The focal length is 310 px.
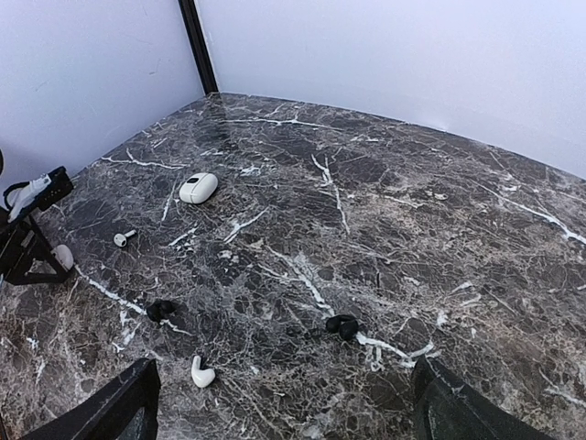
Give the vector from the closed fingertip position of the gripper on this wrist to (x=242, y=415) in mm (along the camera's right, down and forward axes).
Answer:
(-32, 94, 110)

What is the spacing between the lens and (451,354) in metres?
0.208

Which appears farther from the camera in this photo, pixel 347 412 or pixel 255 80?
pixel 255 80

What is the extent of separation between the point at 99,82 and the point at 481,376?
0.836m

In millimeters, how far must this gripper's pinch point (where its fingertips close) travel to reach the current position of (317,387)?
142

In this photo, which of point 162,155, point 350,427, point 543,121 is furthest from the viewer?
point 162,155

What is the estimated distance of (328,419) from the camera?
0.631ft

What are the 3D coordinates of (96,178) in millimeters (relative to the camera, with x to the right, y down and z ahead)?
(-372, -84, 543)

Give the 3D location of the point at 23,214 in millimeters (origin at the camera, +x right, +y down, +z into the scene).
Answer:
(-305, -7, 279)

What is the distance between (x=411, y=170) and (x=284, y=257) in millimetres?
208

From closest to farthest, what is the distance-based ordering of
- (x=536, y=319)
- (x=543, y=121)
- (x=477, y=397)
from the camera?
(x=477, y=397)
(x=536, y=319)
(x=543, y=121)

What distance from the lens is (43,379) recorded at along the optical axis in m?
0.235

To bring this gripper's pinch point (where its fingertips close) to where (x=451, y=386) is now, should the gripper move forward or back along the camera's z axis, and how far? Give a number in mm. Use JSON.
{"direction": "back", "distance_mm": 23}

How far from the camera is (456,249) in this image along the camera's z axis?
0.921 feet

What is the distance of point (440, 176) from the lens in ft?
1.210

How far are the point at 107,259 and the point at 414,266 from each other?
0.359 m

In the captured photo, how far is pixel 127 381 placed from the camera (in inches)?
2.96

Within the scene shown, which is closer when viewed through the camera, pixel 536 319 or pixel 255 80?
pixel 536 319

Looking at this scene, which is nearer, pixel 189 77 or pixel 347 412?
pixel 347 412

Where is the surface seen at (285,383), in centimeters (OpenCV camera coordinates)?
(0.1, 12.4, 21.9)

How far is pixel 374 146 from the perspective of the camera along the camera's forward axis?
44.4 cm

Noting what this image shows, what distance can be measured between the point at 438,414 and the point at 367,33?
551 mm

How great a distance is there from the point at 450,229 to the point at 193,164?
1.286ft

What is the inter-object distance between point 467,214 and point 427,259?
8.8cm

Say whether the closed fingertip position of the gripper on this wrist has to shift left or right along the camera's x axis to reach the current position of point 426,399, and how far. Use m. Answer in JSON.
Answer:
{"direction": "right", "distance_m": 0.045}

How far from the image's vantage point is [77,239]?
40.3cm

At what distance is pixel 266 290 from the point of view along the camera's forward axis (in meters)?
0.289
